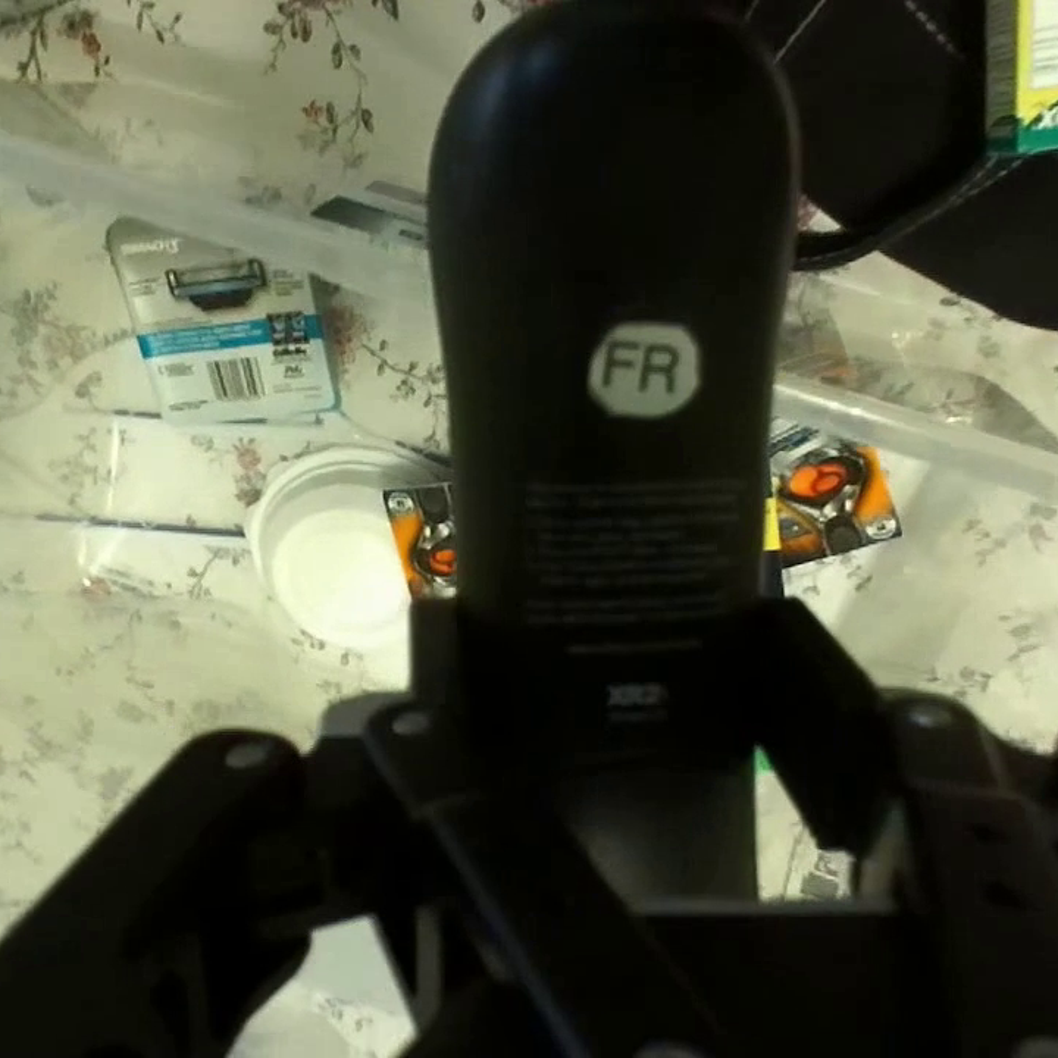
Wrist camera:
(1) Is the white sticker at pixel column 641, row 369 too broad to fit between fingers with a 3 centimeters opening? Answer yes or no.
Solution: no
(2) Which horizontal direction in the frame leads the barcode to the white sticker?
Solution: right
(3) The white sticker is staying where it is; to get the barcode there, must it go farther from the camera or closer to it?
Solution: closer
